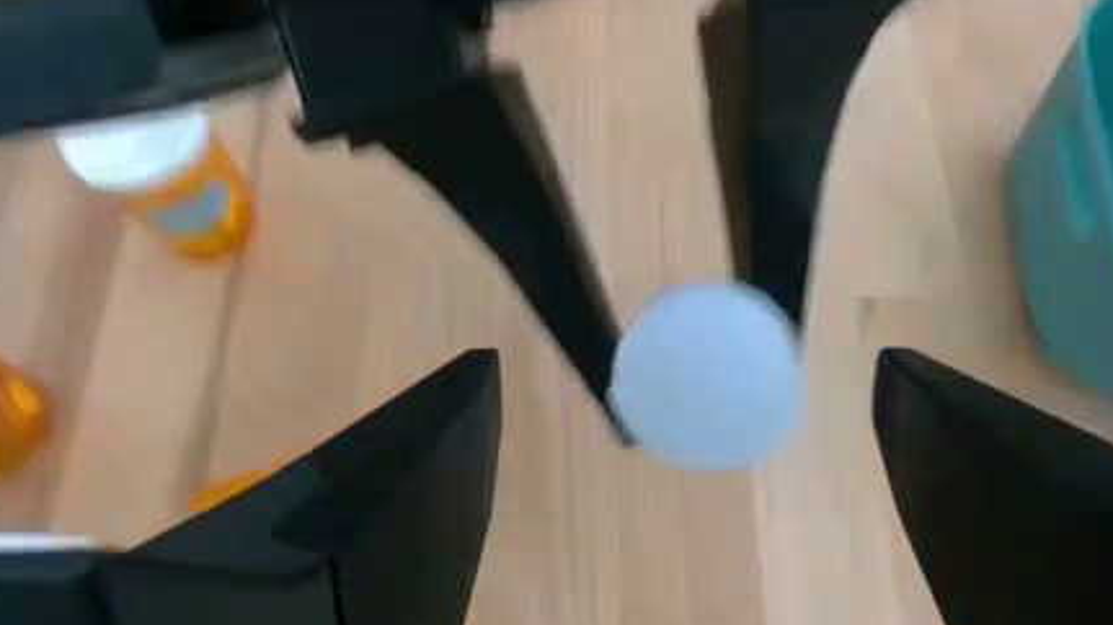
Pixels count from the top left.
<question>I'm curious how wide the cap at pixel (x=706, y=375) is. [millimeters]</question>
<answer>27 millimeters</answer>
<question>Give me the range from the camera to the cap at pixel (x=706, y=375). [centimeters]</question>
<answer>11.7 centimeters</answer>
